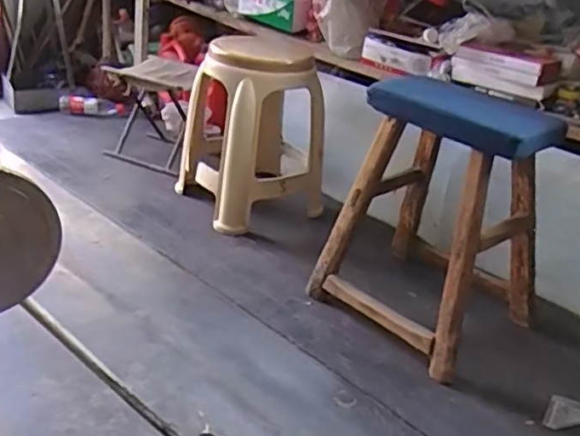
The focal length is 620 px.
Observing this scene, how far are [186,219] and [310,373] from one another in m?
0.558

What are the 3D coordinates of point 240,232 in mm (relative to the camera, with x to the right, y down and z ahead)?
(-115, 35, 1446)

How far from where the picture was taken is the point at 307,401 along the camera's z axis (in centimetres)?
103.7

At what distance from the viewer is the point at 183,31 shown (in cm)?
200.5

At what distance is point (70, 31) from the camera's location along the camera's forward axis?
2130 millimetres

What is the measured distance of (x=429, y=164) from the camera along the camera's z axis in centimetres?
127.6

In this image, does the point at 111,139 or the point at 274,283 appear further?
the point at 111,139

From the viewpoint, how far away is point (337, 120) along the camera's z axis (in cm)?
162.9

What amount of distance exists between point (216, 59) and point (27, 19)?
3.188 feet

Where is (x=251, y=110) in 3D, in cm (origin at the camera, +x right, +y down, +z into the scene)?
(-8.2, -23.0, 132.2)

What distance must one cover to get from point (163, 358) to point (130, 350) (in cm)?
5.7

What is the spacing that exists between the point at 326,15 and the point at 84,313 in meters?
0.891

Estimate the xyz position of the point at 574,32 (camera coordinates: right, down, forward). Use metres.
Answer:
(0.606, -0.395, 1.308)

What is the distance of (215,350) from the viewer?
1.108 meters

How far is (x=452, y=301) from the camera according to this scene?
1.067 m

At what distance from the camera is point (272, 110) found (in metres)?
1.515

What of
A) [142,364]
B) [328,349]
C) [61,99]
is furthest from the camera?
[61,99]

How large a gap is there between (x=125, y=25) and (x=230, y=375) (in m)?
1.387

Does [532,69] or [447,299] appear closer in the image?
[447,299]

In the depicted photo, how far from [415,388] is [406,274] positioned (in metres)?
0.322

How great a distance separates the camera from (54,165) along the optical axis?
5.201 feet

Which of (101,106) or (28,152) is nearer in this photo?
(28,152)

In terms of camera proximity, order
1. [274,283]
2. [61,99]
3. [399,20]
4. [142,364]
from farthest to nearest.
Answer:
1. [61,99]
2. [399,20]
3. [274,283]
4. [142,364]
